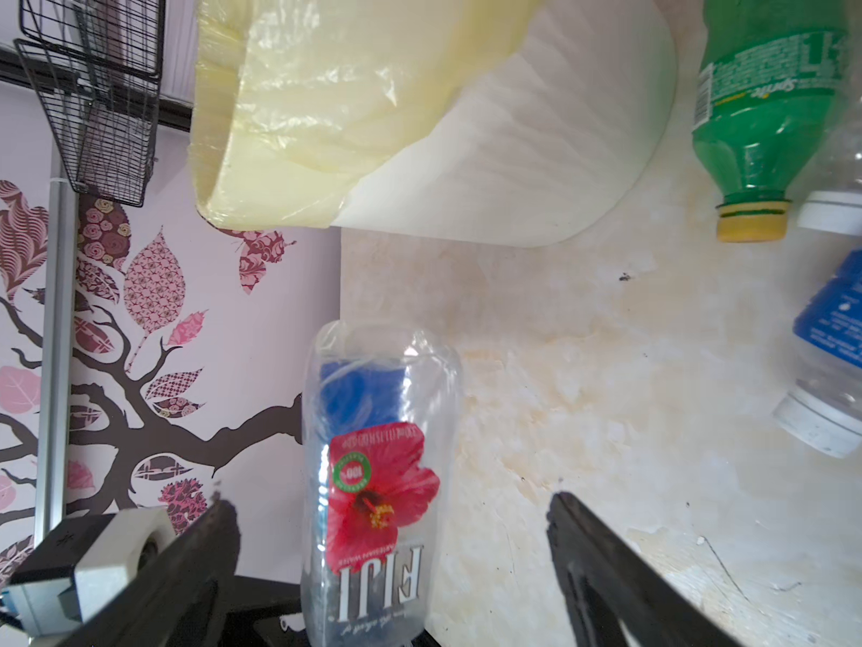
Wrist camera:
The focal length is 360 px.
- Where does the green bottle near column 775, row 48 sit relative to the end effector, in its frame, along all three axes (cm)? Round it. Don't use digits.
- Right twenty centimetres; up twelve centimetres; forward sixteen centimetres.
